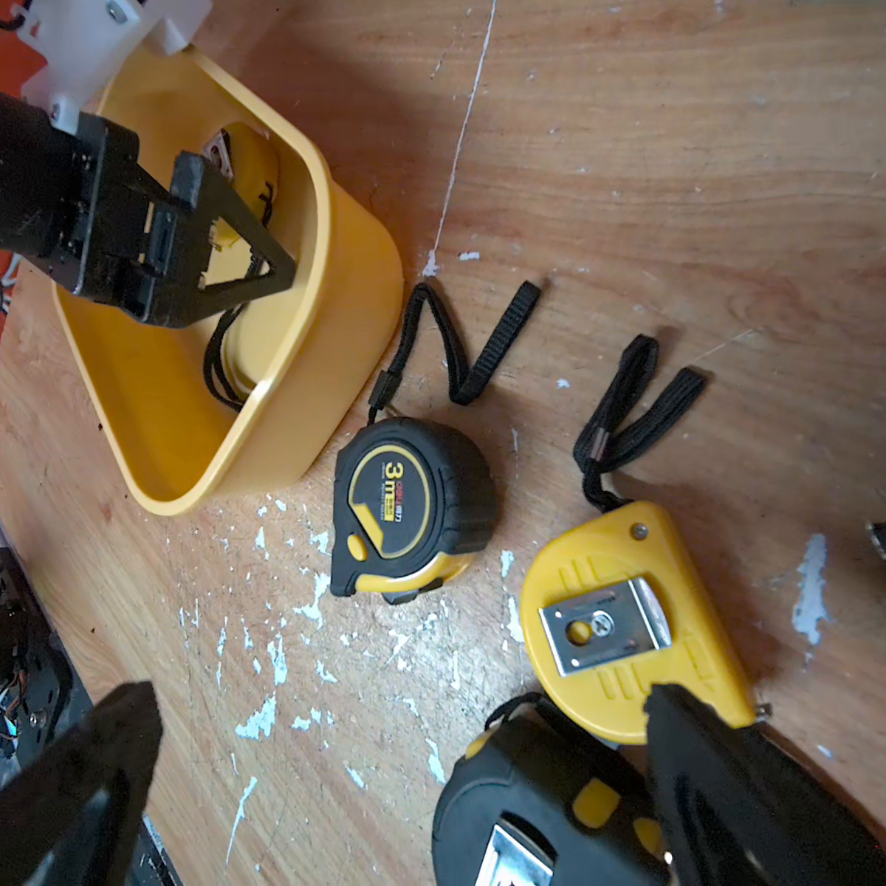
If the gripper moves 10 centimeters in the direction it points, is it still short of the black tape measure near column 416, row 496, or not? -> no
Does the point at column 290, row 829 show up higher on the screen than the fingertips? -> no
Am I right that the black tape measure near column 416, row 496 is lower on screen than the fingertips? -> no
